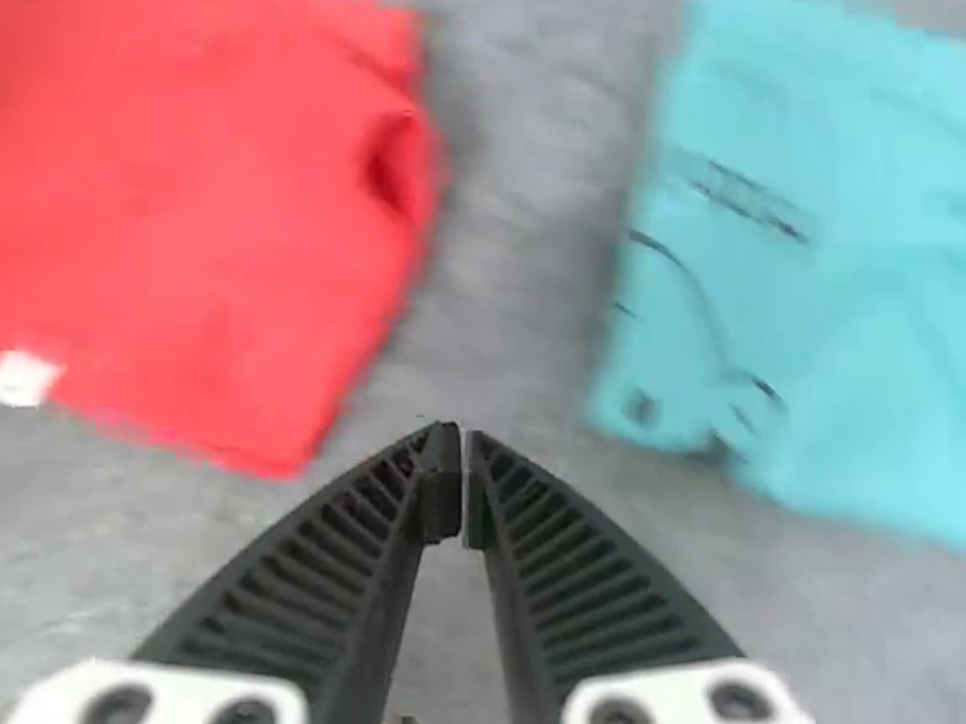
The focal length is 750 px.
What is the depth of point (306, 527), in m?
0.10
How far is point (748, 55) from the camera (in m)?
0.26
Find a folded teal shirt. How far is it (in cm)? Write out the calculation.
Pixel: (828, 241)
Edges: (794, 509), (904, 28)
Span in the image = √((904 - 794)² + (509 - 28)²) = 493 px
Physical span ≈ 16.6 cm
Distance = focal length · physical span / span in the image = 750 · 16.6 / 493 = 25.3 cm
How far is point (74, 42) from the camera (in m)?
0.26
